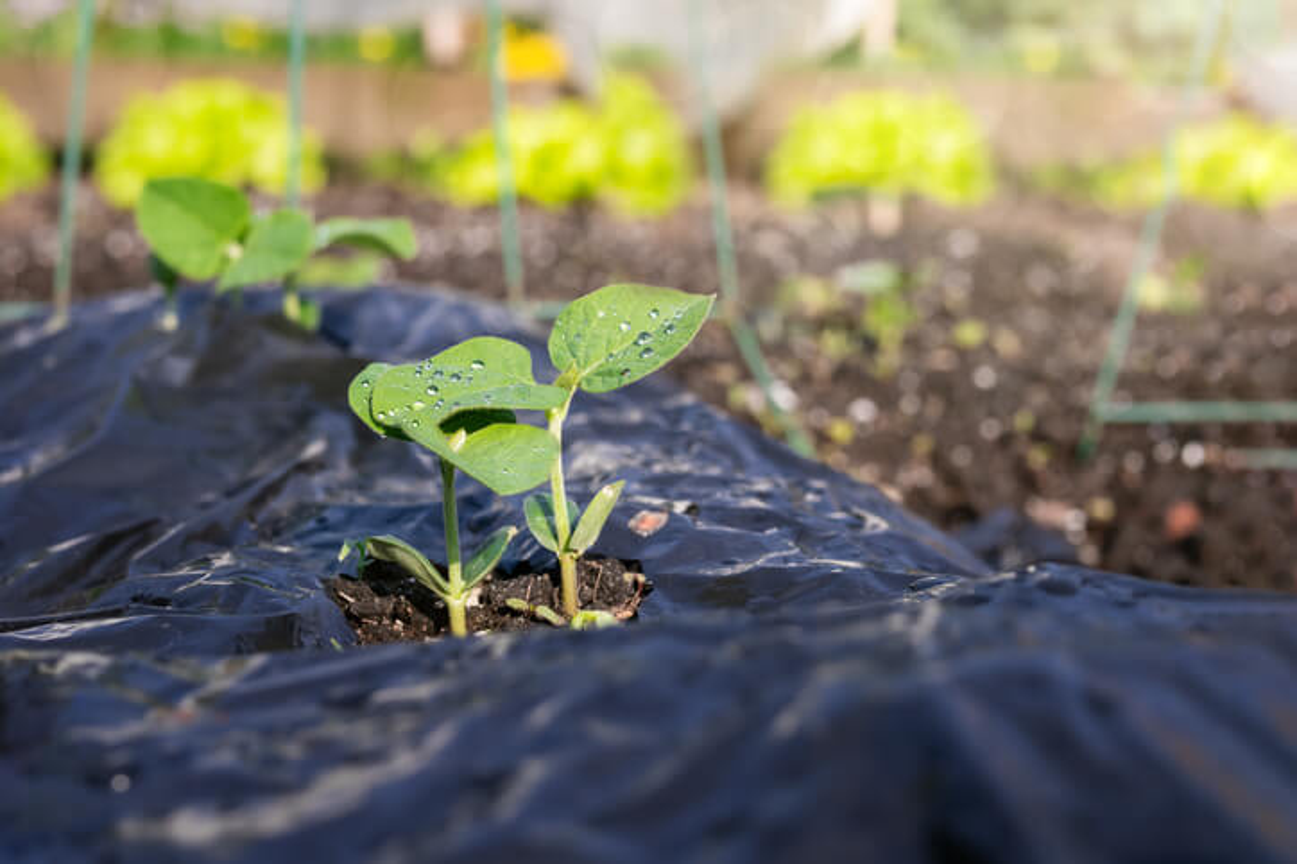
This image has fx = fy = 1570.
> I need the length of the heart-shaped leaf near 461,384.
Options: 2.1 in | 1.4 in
2.1 in
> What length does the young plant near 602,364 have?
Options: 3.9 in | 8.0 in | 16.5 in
3.9 in
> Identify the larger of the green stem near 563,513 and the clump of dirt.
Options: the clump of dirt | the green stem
the clump of dirt
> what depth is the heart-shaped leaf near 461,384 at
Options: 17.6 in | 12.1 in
17.6 in
